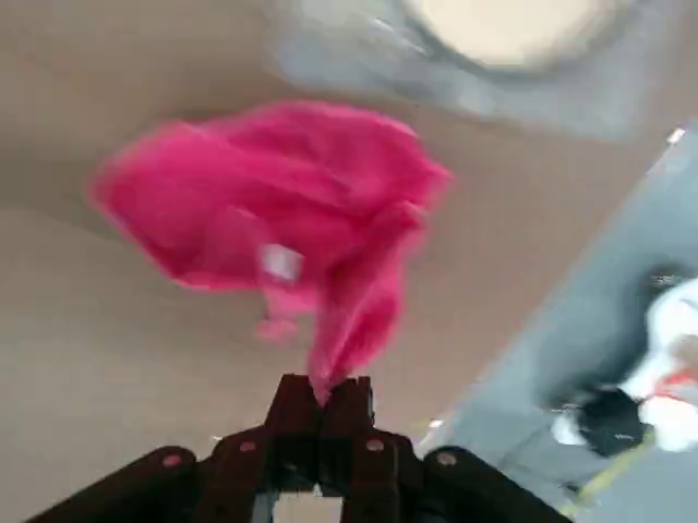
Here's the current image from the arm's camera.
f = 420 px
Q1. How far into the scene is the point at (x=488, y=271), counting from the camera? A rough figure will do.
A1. Approx. 0.35 m.

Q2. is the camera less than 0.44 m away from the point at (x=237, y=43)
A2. Yep.

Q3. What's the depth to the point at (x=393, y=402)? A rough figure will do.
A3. Approx. 0.42 m.

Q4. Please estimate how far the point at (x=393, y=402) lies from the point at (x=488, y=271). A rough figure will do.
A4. Approx. 0.17 m.

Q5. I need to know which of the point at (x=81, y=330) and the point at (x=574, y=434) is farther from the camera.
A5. The point at (x=574, y=434).

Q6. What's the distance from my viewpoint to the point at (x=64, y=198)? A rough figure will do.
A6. Approx. 0.27 m.

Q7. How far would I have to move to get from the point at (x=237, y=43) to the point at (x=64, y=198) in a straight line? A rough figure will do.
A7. Approx. 0.15 m.

